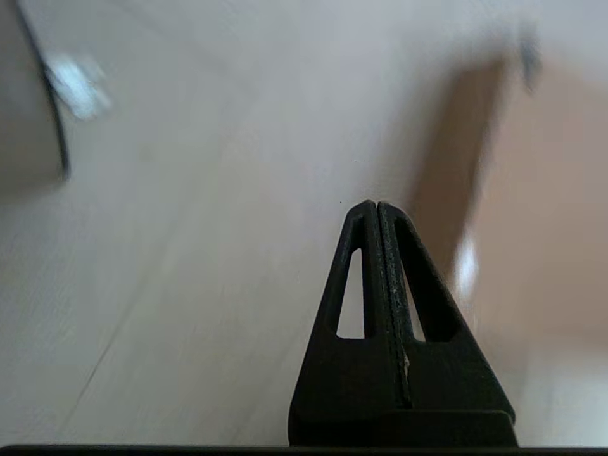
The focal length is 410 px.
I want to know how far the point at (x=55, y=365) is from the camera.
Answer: Roughly 55.4 centimetres
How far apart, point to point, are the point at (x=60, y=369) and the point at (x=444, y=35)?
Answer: Roughly 65.1 centimetres
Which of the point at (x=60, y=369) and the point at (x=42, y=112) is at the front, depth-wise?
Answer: The point at (x=42, y=112)
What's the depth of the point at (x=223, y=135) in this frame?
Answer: Roughly 51.3 centimetres
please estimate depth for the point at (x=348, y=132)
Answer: Roughly 52.2 centimetres
